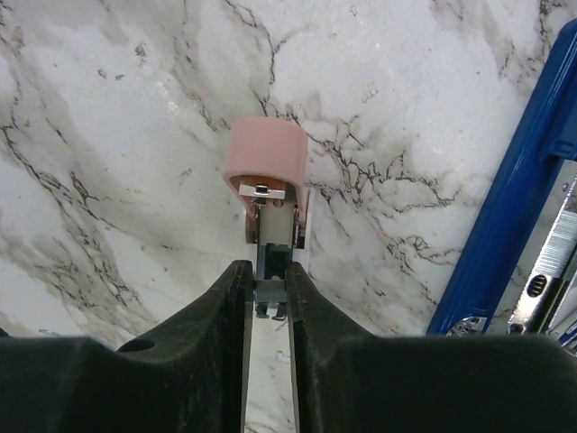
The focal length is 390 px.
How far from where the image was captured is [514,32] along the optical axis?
145 mm

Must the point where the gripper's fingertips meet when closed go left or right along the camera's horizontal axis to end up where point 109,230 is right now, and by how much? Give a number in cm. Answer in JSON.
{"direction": "left", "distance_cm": 7.9}

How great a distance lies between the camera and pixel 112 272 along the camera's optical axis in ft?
0.64

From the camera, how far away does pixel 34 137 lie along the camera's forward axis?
17.7cm

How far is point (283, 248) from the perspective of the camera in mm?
149

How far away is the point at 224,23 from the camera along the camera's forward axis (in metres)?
0.15

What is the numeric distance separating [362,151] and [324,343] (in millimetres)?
107

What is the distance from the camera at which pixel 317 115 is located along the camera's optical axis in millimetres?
161

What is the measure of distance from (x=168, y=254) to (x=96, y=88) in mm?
81

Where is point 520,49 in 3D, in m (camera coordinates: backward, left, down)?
(-0.146, -0.087, -0.062)

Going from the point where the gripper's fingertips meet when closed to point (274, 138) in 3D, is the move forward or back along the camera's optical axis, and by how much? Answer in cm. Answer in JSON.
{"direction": "back", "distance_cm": 4.5}

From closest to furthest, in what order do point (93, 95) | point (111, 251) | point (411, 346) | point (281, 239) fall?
point (411, 346) < point (281, 239) < point (93, 95) < point (111, 251)

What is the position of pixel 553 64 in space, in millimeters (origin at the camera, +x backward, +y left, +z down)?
(-143, -97, -55)

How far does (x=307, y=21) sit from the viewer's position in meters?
0.15

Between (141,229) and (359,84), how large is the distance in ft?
0.39

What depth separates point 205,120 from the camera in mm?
166

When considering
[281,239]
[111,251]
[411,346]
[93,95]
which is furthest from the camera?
[111,251]

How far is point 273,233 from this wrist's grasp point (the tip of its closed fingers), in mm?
14

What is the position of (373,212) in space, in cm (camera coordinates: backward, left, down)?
(-17.1, -3.7, -0.2)

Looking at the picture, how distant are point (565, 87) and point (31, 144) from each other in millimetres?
222

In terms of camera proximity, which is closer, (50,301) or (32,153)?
(32,153)

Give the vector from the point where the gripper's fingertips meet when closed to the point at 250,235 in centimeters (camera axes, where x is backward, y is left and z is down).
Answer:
(-0.3, 0.7, -1.2)

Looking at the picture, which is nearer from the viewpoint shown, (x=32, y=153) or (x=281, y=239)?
(x=281, y=239)

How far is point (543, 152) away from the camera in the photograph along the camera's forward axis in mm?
144

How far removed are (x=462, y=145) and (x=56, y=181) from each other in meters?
0.18

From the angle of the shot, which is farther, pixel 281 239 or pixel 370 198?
pixel 370 198

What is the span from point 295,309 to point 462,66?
0.12m
